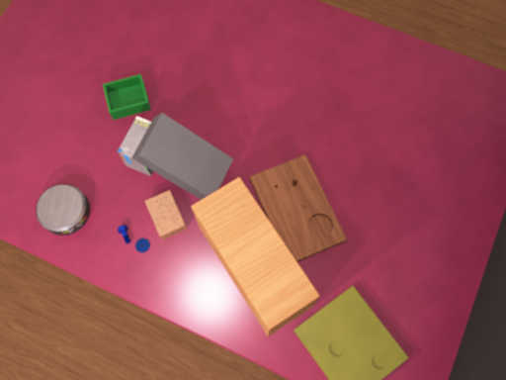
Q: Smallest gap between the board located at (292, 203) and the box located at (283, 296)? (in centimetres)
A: 0.6 cm
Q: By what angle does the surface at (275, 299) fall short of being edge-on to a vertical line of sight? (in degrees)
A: 90 deg
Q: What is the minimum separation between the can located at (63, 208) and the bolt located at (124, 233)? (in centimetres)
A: 5.6 cm
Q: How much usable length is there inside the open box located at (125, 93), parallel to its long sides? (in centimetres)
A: 6.4 cm
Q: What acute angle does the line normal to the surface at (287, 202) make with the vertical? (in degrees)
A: 0 deg
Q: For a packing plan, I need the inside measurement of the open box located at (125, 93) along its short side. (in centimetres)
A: 5.3 cm
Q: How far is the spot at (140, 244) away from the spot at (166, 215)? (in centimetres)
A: 6.8 cm
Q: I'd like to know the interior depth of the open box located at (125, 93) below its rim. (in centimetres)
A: 2.5 cm
